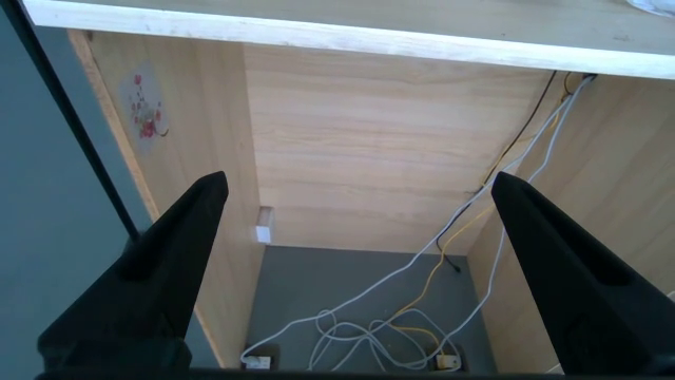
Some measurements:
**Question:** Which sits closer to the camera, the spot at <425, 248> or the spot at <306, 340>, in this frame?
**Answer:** spot at <306, 340>

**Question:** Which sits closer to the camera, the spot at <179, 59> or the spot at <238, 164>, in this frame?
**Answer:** spot at <179, 59>

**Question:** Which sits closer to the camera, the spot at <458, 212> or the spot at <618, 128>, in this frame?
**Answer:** spot at <618, 128>

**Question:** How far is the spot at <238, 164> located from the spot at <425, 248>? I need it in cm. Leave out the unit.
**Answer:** 78.4

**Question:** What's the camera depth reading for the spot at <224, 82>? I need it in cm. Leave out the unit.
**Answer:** 66.1

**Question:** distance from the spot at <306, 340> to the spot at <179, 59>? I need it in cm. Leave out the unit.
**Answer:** 90.8

